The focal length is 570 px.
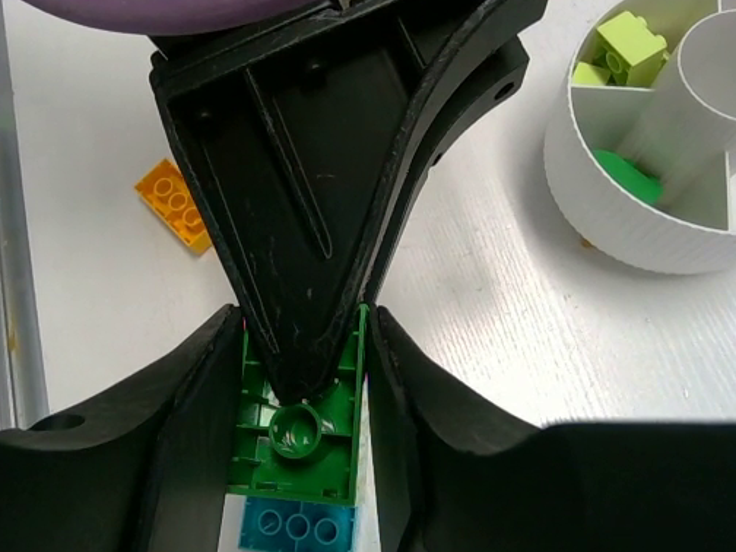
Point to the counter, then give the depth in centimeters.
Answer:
(476, 320), 36.5 centimeters

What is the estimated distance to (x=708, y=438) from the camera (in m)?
0.036

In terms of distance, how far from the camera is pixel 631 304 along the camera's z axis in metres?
0.361

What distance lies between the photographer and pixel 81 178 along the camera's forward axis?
0.416 metres

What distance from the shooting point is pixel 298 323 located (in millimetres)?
136

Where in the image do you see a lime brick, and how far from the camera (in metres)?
(630,47), 0.309 metres

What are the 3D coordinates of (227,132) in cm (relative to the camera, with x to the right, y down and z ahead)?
(-3.5, -3.6, 13.9)

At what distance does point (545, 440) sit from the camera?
3.9 cm

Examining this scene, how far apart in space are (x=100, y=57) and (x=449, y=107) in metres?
0.391

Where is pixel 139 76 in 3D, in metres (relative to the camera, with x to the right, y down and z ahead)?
(-0.182, -0.158, 0.437)

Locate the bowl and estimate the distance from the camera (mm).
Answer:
[652,230], 292 mm

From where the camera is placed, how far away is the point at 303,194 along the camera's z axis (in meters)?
0.136

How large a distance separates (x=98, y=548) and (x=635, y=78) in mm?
338

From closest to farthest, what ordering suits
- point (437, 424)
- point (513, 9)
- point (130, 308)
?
point (437, 424) → point (513, 9) → point (130, 308)

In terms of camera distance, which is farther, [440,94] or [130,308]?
[130,308]

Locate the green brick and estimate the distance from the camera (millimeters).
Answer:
[265,449], 142 millimeters

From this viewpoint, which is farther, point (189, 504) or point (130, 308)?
point (130, 308)

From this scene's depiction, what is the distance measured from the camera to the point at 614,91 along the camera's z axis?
0.979ft

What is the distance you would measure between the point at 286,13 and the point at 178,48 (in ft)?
0.090

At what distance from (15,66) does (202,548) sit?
49.4 centimetres

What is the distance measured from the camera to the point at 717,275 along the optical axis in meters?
0.363
